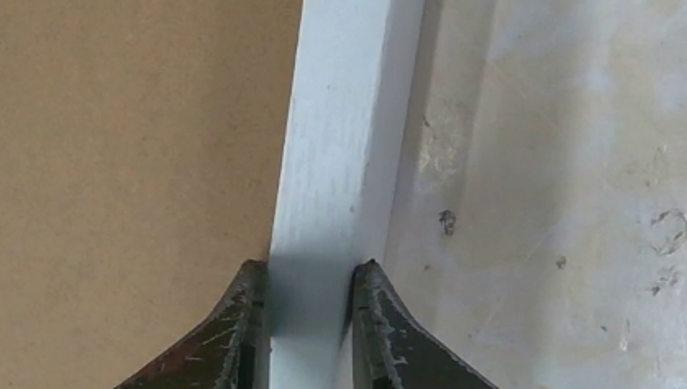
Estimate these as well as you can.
Could you estimate how far pixel x=317, y=173 is from the camera? Answer in centimeters. Just the number.
Answer: 13.7
In this picture, how far from the camera is pixel x=368, y=260? Answer in centimeters. Just the number.
Answer: 14.8
If you measured straight from the moulding at x=371, y=30 to pixel x=368, y=260 with a ruler, what would you get? Answer in centimeters. Just the number.
Answer: 4.7
How much further from the camera does pixel x=261, y=155 appear to be than the moulding at x=371, y=30? Answer in centimeters. Just the number.
Answer: 2.1
Pixel x=441, y=202 — depth? Answer in centimeters. Just the number.
Answer: 15.7
Estimate how far from the lens pixel x=358, y=219 is. Answer in centimeters. Just the number.
Answer: 13.9
